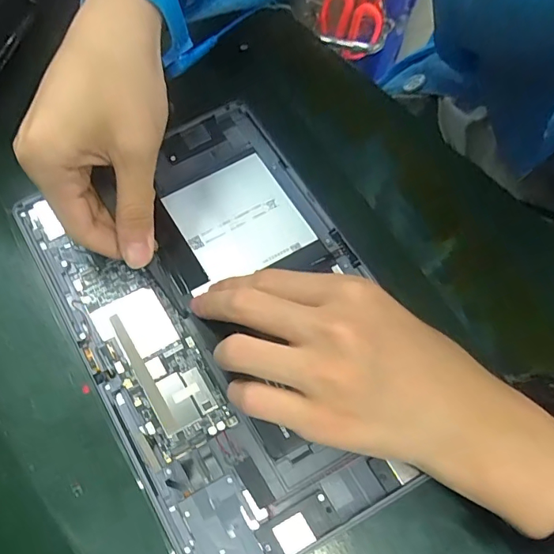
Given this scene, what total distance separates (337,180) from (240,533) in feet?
1.08

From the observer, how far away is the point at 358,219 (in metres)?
0.45

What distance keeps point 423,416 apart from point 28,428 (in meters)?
0.21

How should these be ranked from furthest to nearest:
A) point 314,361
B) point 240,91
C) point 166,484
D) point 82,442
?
1. point 240,91
2. point 82,442
3. point 166,484
4. point 314,361

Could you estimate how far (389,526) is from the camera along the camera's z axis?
23.4cm

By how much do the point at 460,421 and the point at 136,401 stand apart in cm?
15.6

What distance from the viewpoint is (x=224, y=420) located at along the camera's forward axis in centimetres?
22.8

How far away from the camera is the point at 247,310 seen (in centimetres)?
20.6

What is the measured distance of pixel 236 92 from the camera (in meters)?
0.41

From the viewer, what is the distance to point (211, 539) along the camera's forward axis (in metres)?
0.20

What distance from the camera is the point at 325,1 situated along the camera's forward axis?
814 mm

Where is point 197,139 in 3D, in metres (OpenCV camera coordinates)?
(-0.054, -0.088, 0.306)

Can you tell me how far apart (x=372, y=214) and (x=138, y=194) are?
26.9cm

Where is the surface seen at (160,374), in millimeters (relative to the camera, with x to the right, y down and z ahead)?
(-64, 54, 236)

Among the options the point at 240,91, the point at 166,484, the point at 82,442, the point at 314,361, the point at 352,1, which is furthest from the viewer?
the point at 352,1

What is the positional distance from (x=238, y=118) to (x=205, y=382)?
18.1 centimetres

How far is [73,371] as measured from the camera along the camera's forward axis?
0.26m

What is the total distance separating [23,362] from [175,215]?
5.16 inches

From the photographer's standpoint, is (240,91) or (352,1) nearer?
(240,91)

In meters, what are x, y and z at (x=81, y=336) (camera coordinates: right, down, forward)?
(-0.110, 0.033, 0.238)

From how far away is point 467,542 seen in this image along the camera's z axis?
0.24 meters

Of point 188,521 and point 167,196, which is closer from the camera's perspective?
point 188,521

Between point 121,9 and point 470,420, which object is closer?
point 470,420
